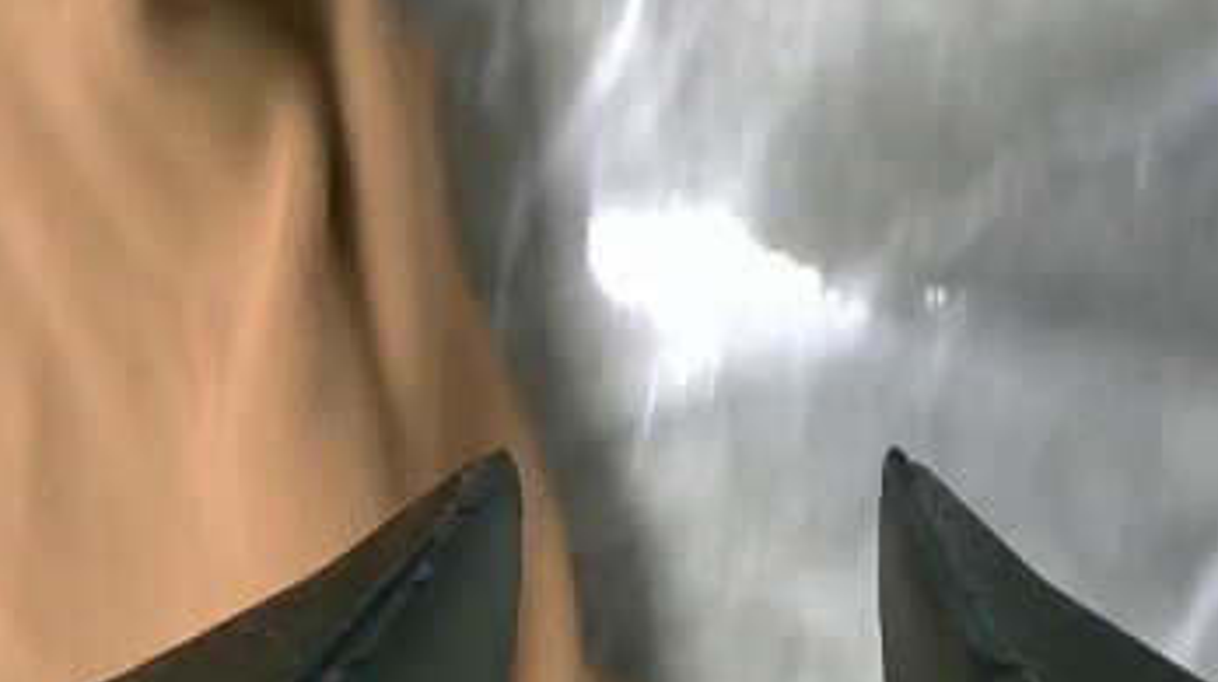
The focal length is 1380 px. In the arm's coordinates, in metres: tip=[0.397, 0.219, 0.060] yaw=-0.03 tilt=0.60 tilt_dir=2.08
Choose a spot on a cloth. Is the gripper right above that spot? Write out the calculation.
Cloth: at (40, 320)
Going straight down, the gripper lands at: (806, 353)
Offset right in the picture: about -0.103 m
Offset up in the picture: about 0.002 m
Picture right, in the arm's axes = (cos(yaw), sin(yaw)) = (cos(-0.03), sin(-0.03)) = (1.000, -0.030)
Picture up, in the arm's axes = (-sin(yaw), cos(yaw)) = (0.030, 1.000)
Move = offset right * picture right + offset up * picture up = -0.103 * (1.000, -0.030) + 0.002 * (0.030, 1.000) = (-0.103, 0.005) m
New position = tip + move = (0.397, 0.219) + (-0.103, 0.005) = (0.294, 0.224) m
Length of the move = sqrt((-0.103)^2 + 0.005^2) = 0.103 m
Lined up (within 0.02 m)? 0.103 >= 0.02, so no
